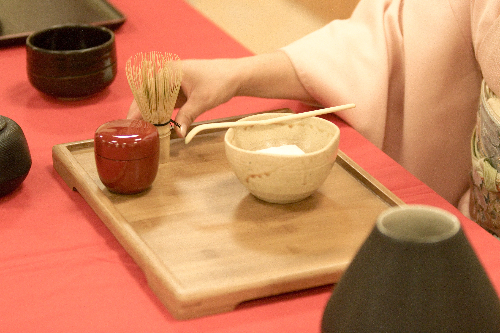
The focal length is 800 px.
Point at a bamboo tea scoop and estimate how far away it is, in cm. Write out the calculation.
Pixel: (267, 122)
Edge pixels: (186, 135), (354, 107)
Size in pixels = sqrt((354 - 186)^2 + (135 - 107)^2) = 170 px
Physical size ≈ 18.0 cm
Depth = focal length * physical size / size in pixels = 800 * 18.0 / 170 = 84.7 cm
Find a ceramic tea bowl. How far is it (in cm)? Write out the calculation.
Pixel: (283, 167)
Edge pixels: (229, 161), (337, 151)
Size in pixels = sqrt((337 - 229)^2 + (161 - 151)^2) = 108 px
Physical size ≈ 10.7 cm
Depth = focal length * physical size / size in pixels = 800 * 10.7 / 108 = 79.3 cm
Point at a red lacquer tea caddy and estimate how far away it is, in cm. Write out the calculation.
Pixel: (127, 155)
Edge pixels: (126, 119), (128, 193)
Size in pixels = sqrt((128 - 126)^2 + (193 - 119)^2) = 74 px
Physical size ≈ 7.4 cm
Depth = focal length * physical size / size in pixels = 800 * 7.4 / 74 = 80.0 cm
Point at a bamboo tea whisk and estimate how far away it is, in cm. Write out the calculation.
Pixel: (156, 90)
Edge pixels: (150, 52), (166, 161)
Size in pixels = sqrt((166 - 150)^2 + (161 - 52)^2) = 110 px
Physical size ≈ 11.8 cm
Depth = focal length * physical size / size in pixels = 800 * 11.8 / 110 = 85.8 cm
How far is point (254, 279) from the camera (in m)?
0.703
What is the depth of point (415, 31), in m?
1.048
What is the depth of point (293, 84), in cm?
105.7
